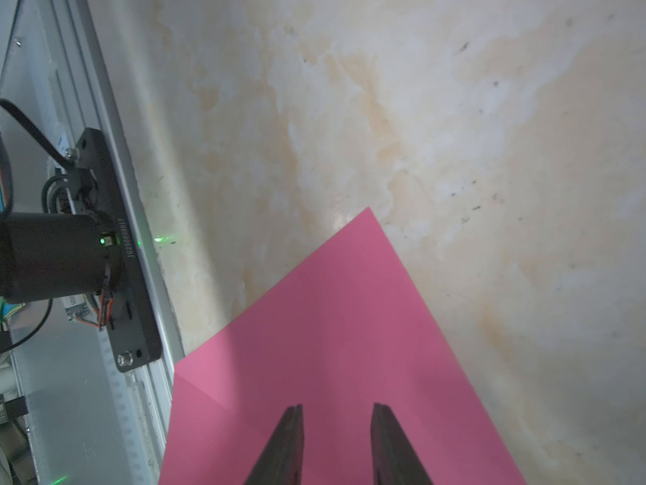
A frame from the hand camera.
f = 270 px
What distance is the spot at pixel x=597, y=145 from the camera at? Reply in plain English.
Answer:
Along the camera's viewing axis, the spot at pixel x=597, y=145 is 82 millimetres out.
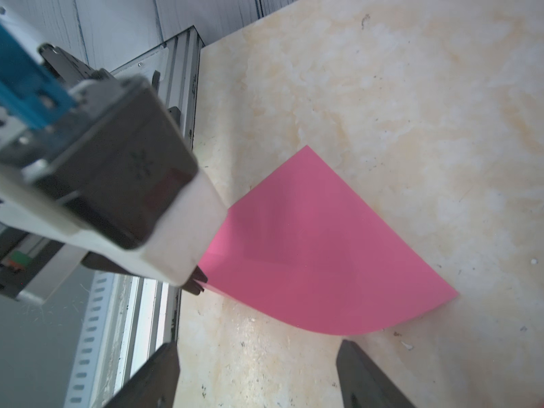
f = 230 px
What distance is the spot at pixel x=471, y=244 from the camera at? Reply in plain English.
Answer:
Along the camera's viewing axis, the spot at pixel x=471, y=244 is 183 millimetres out.
